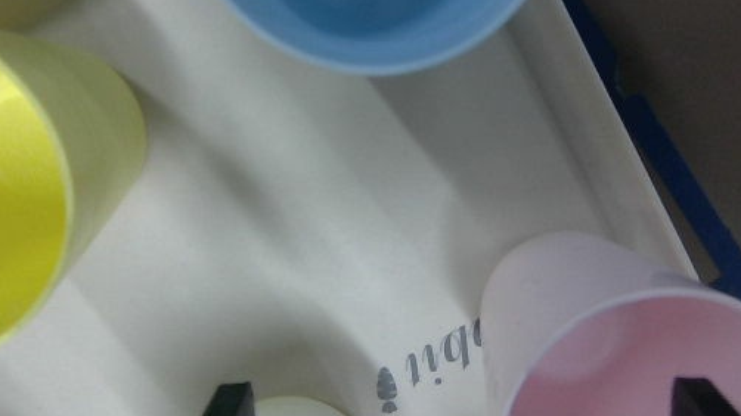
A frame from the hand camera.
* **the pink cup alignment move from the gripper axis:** right by 1 inch; up by 1 inch
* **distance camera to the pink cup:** 7 inches
